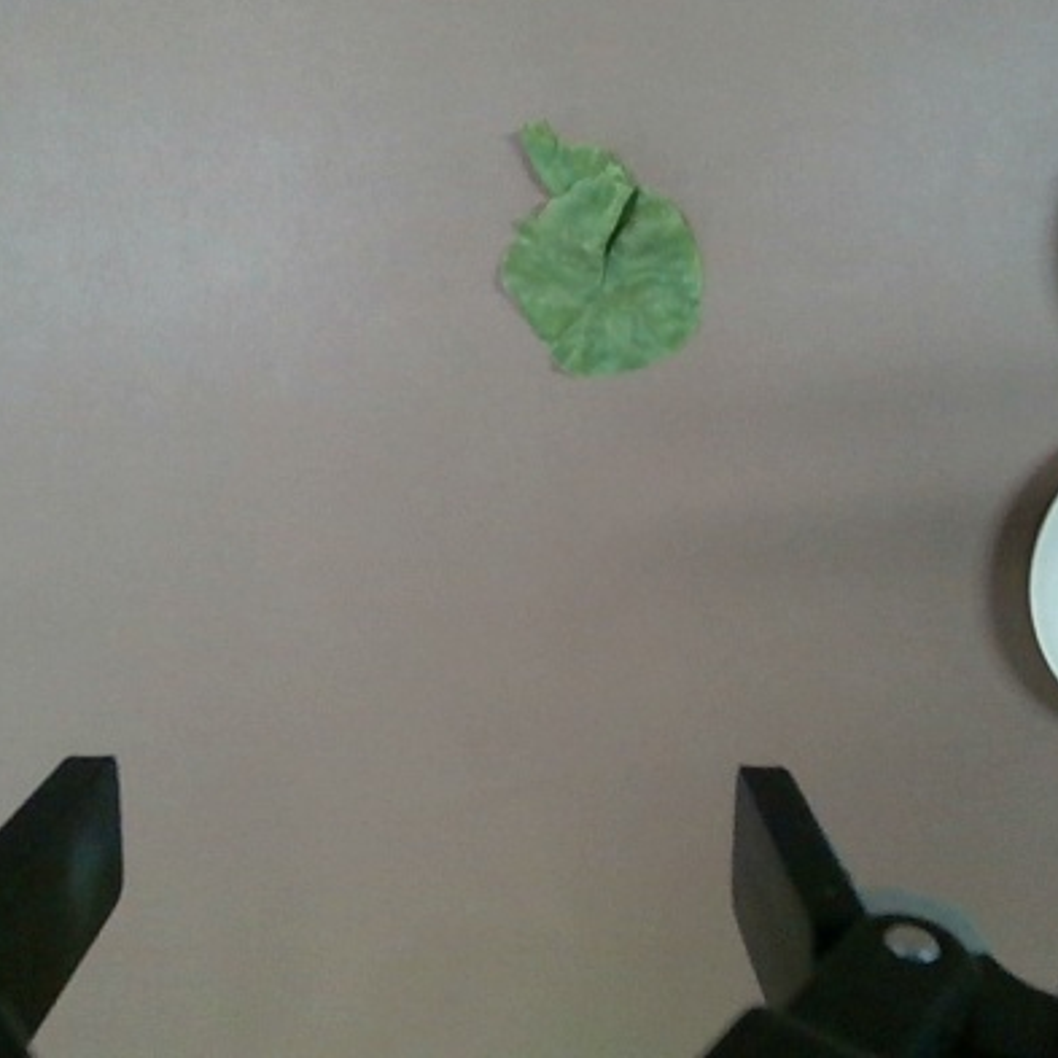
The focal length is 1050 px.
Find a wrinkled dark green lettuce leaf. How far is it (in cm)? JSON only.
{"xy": [604, 265], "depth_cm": 58.6}
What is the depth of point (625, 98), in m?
0.582
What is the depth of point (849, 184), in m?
0.585
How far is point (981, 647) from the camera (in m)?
0.617
